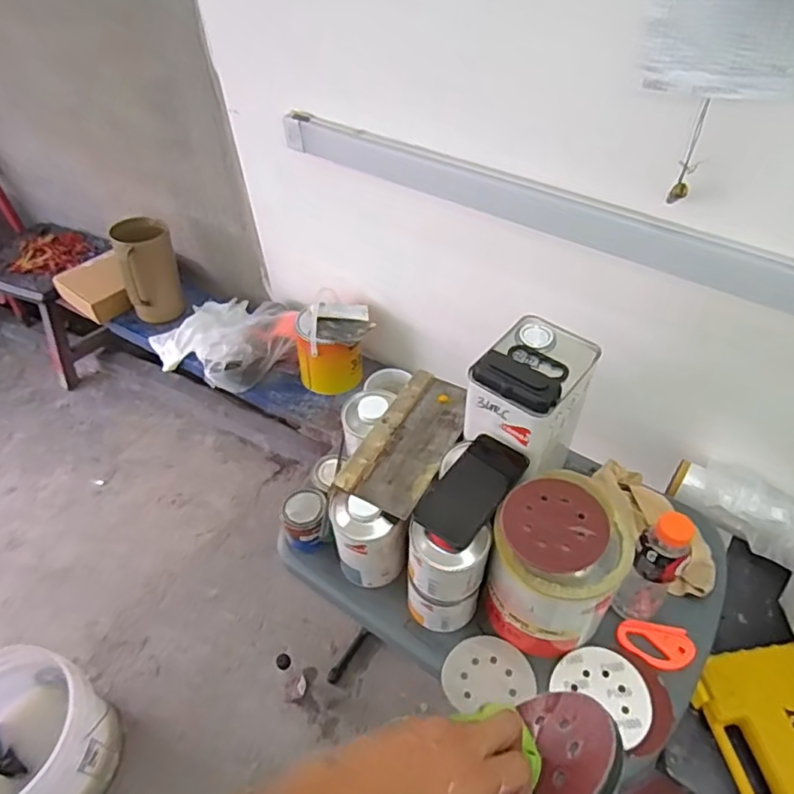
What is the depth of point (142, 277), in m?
1.542
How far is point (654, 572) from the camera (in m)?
0.742
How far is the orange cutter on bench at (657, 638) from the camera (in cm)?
80.5
